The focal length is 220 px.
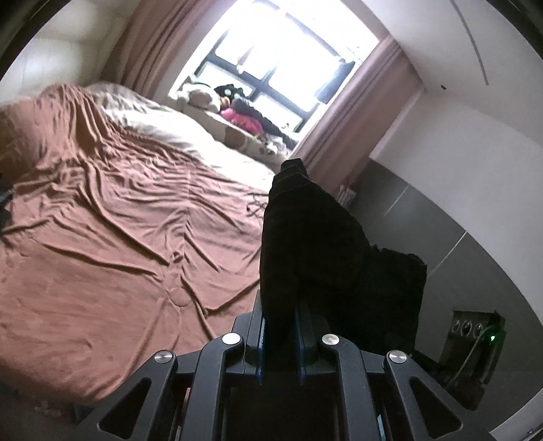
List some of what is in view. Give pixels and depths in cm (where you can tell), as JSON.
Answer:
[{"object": "bright window", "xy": [276, 53]}, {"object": "bed", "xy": [114, 222], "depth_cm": 46.8}]

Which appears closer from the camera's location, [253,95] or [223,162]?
[223,162]

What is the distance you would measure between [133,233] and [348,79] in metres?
2.003

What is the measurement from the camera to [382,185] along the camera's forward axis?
189.4cm

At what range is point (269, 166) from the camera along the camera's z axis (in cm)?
191.1

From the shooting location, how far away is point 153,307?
1.214 feet

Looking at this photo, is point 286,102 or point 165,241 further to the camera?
point 286,102

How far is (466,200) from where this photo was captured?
120.7cm

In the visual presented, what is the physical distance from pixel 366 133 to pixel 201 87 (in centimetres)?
152.1

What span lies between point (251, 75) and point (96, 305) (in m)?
2.537

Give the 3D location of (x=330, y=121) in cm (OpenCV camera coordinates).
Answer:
(48.6, -83.7, 167.9)

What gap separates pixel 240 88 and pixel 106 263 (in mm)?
2217

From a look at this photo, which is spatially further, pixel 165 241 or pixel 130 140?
pixel 130 140

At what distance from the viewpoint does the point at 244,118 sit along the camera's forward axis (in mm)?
1790

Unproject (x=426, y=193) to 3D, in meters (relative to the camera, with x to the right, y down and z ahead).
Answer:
(1.284, -0.251, 1.513)

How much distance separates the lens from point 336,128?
68.61 inches

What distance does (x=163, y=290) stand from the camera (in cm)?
42.1

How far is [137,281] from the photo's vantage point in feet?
1.294
